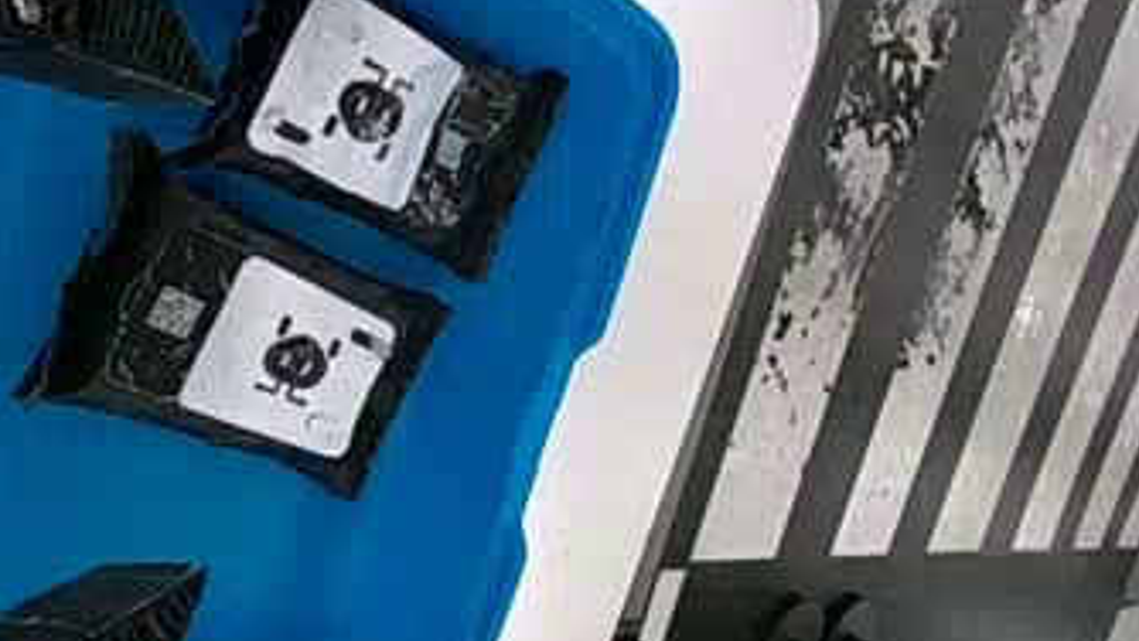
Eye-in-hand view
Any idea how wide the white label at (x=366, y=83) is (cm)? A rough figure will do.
6 centimeters
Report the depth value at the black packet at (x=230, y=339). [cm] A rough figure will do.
24 centimeters
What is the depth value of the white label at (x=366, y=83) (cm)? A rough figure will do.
24 centimeters
